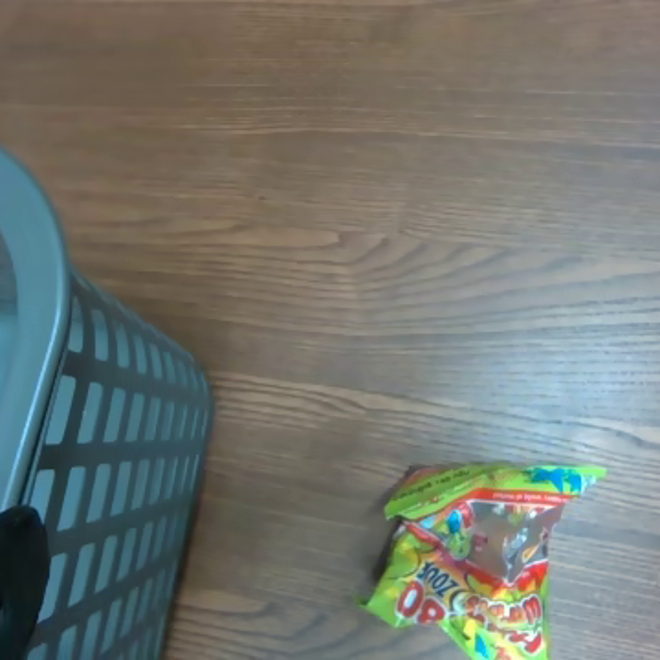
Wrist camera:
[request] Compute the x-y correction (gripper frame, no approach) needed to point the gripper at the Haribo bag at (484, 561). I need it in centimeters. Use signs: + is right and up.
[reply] [+8.5, -22.9]
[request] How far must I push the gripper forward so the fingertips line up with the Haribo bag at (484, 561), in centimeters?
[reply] 20.8
